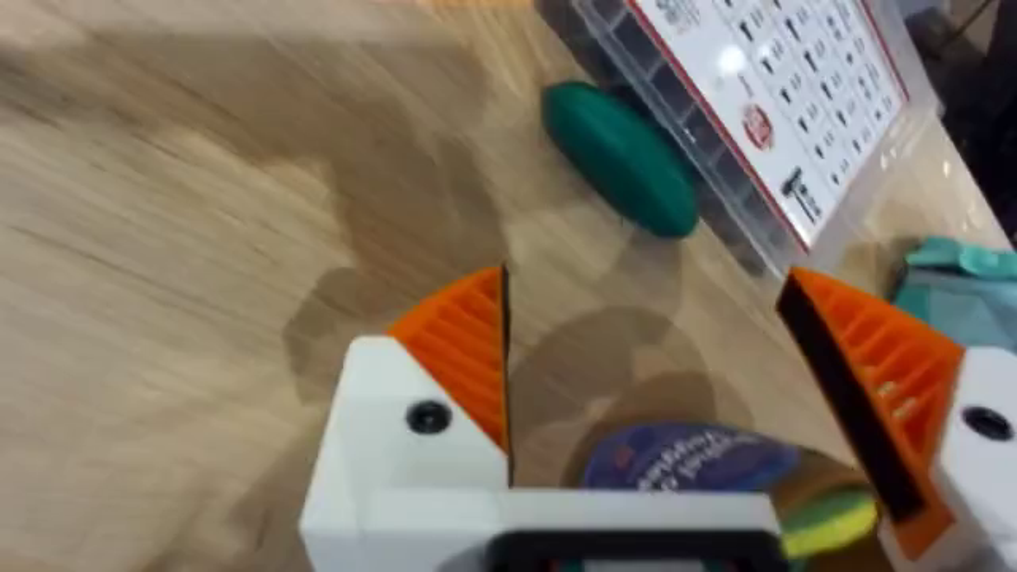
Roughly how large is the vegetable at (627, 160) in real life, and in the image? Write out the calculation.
Actual span ~ 9.1 cm
Edge pixels: (551, 84), (693, 226)
Span in the image = sqrt((693 - 551)**2 + (226 - 84)**2) = 201 px
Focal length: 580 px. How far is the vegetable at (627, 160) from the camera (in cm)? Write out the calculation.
Distance from the camera = focal length * actual span / span in the image = 580 * 9.1 / 201 = 26.3 cm
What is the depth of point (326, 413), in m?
0.228
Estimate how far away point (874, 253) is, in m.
0.372
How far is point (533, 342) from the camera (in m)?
0.266
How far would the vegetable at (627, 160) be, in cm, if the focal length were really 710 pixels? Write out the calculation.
Distance from the camera = focal length * actual span / span in the image = 710 * 9.1 / 201 = 32.1 cm
